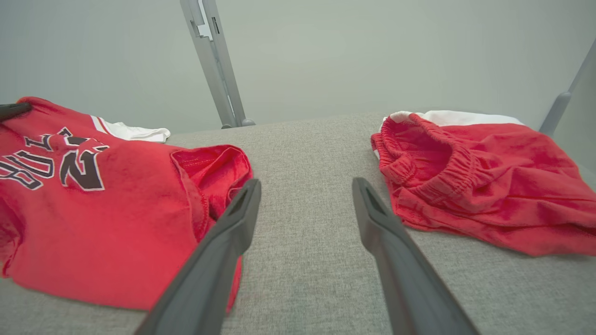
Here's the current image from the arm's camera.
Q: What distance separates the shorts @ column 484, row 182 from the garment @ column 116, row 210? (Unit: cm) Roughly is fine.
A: 30 centimeters
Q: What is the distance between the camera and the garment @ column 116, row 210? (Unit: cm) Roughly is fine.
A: 21 centimeters
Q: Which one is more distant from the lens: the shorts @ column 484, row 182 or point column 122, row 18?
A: Point column 122, row 18
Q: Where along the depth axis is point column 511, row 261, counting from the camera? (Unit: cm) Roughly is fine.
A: 15 centimeters
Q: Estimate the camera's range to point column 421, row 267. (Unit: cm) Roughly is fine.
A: 7 centimeters
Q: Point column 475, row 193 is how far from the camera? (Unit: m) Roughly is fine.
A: 0.15 meters
